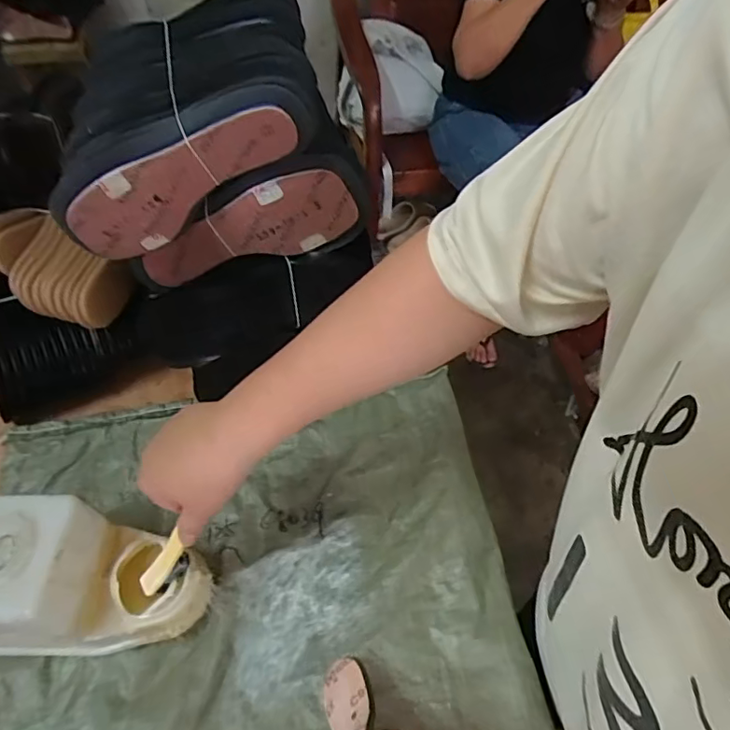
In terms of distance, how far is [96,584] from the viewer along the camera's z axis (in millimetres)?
474

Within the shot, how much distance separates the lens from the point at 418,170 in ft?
5.041

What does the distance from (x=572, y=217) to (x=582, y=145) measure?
0.035m

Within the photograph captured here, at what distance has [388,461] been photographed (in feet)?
2.028

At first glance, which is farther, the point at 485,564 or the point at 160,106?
the point at 485,564

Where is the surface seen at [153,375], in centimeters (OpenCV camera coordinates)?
(-26.2, 1.3, 66.8)

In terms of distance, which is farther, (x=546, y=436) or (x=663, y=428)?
(x=546, y=436)

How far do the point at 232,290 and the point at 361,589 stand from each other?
1.085ft

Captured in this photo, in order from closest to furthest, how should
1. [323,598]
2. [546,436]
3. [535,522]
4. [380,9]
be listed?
[323,598] → [535,522] → [546,436] → [380,9]

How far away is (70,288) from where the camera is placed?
22.43 inches

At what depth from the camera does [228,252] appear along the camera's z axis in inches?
21.80

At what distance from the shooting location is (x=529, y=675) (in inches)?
19.59

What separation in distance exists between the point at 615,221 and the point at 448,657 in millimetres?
426

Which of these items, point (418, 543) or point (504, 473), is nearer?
point (418, 543)

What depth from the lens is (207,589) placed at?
50.7cm

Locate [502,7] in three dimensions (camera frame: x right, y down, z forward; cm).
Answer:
(28.5, -74.2, 111.6)

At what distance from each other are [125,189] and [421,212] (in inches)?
55.95

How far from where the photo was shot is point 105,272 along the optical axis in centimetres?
55.1

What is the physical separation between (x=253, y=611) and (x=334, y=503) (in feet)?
0.443

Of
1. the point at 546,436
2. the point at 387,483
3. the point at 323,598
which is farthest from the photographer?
the point at 546,436

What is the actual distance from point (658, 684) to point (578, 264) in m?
0.216

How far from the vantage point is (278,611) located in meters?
0.529

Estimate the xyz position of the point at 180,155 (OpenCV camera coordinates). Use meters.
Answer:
(-0.156, -0.177, 0.456)
